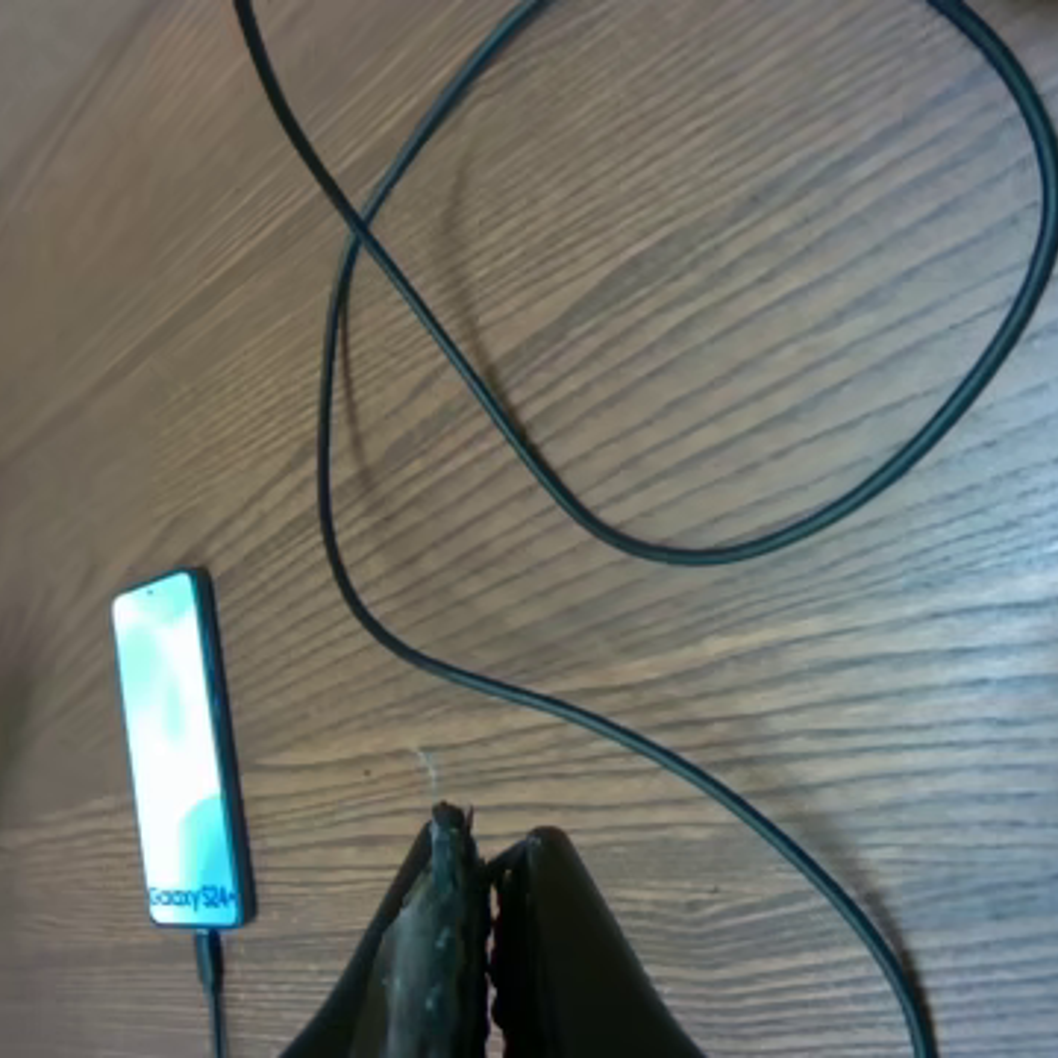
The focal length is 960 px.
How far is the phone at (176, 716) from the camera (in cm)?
42.5
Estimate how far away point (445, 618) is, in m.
0.342
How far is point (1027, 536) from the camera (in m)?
0.227
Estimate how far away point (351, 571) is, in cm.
37.2
